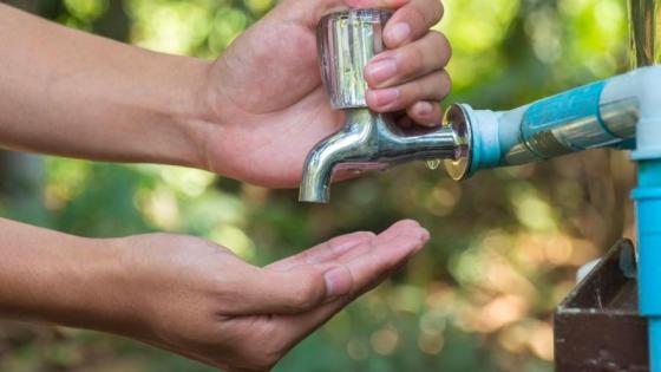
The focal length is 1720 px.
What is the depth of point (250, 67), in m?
1.171
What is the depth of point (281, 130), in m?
1.172
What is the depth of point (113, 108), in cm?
121.4
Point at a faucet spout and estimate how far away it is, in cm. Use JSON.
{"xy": [372, 150], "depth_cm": 96.6}
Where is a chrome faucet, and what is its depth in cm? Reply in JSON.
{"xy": [360, 121], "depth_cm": 96.8}
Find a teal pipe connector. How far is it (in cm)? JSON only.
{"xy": [555, 124], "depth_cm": 83.2}
